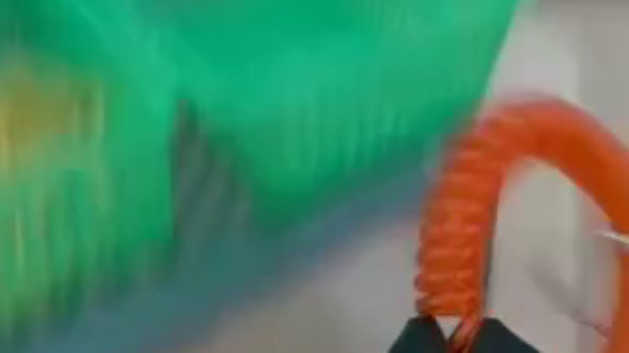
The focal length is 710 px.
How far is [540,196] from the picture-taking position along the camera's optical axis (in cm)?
42.5

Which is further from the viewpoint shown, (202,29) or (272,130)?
(202,29)

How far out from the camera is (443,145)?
0.248 metres

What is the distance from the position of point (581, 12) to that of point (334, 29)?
0.315 metres

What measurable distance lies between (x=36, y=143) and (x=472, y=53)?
0.467 ft

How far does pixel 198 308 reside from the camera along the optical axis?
0.209 meters

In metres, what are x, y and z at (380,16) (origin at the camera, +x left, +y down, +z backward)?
(-0.028, -0.065, -0.294)

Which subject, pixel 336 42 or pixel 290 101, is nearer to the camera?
pixel 290 101

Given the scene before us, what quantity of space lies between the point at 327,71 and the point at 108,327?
0.096 meters

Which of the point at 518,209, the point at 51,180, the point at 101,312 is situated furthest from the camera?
the point at 518,209

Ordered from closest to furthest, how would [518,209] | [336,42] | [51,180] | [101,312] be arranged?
[51,180], [101,312], [336,42], [518,209]

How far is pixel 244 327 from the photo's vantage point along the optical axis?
0.383 metres

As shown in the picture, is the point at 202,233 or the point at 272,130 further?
the point at 202,233

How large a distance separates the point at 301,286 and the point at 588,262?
0.163m

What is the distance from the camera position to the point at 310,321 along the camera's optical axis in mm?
382

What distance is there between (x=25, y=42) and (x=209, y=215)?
12.0 cm

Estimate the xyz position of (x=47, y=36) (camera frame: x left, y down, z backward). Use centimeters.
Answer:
(10.2, -5.3, -28.7)

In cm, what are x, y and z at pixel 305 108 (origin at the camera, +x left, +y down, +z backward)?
(0.2, -1.9, -19.9)

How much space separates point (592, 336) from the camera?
0.355m

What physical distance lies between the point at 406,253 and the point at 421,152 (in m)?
0.172

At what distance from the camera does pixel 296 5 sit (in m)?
0.327

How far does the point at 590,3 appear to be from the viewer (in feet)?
1.828

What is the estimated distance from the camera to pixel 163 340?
0.682 ft
